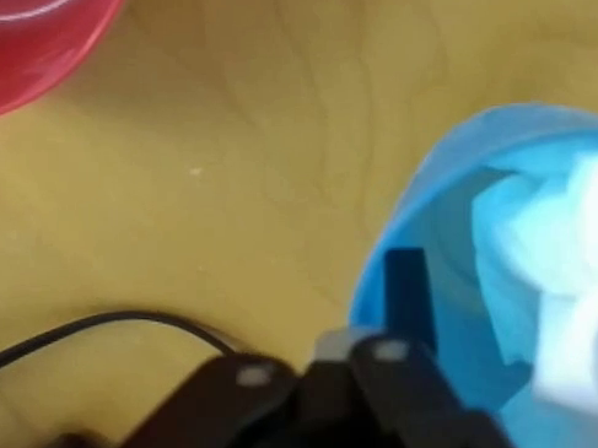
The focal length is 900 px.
what depth is pixel <524, 68> at
Roughly is fine. -> 251 millimetres
What depth would a depth sensor at the camera report for pixel <44, 374>? Roughly is fine. -> 313 millimetres
What's the depth of pixel <203, 27> in this frame? Roughly is fine. -> 258 millimetres
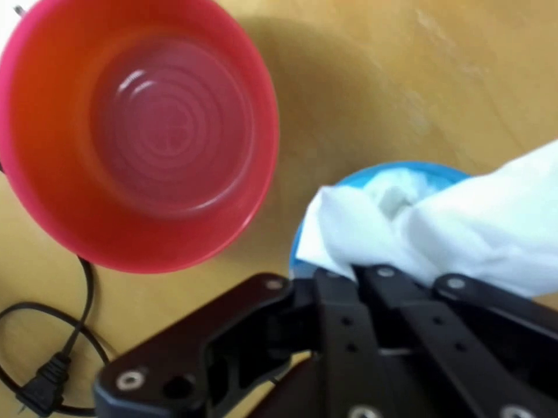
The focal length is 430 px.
what depth is the white tissue seen at <490, 226> at
Roughly is fine. -> 137 millimetres
What depth would a depth sensor at the camera report for pixel <49, 72>? Roughly is fine. -> 182 millimetres
What's the depth of the red bowl seen at <135, 145> in this frame? Roughly is fine. -> 214 millimetres
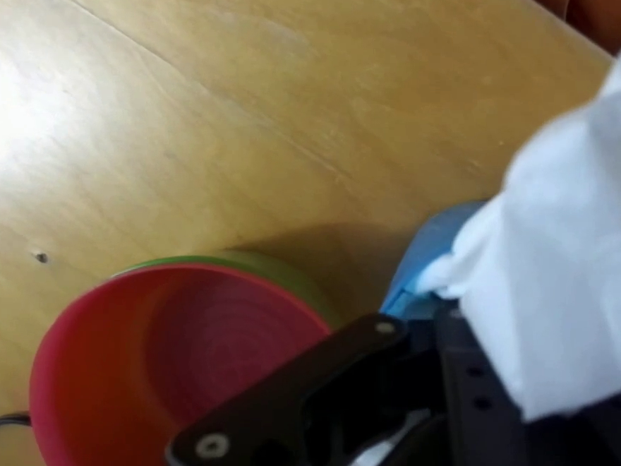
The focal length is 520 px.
what depth is the tissue seen at <588, 214> at
Roughly is fine. -> 99 millimetres
What depth would a depth sensor at the camera report for pixel <121, 450>? Roughly is fine. -> 216 millimetres
What's the depth of pixel <595, 69> in this frame? Roughly is fine. -> 181 millimetres
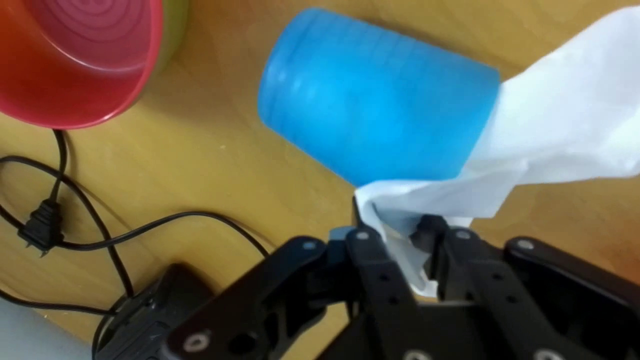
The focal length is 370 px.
what depth is the blue cup seen at <380, 99> at
Roughly is fine. -> 140 millimetres
What depth would a depth sensor at the camera report for the red bowl seen at <95, 55>? Roughly is fine. -> 196 millimetres
What's the depth of pixel <125, 84> in this frame? Roughly is fine. -> 189 millimetres
